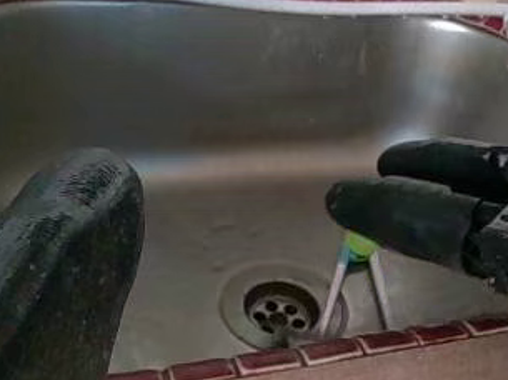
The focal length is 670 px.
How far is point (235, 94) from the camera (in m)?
0.51
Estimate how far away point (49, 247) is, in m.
0.07
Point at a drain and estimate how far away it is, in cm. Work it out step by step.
Position in the image: (270, 299)
Edges: (220, 305), (323, 305)
Size in the image = 323 - 220 = 103 px
Actual size ~ 7.0 cm
Distance from the camera = focal length * actual size / size in the image = 670 * 7.0 / 103 = 45.5 cm
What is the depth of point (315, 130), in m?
0.55
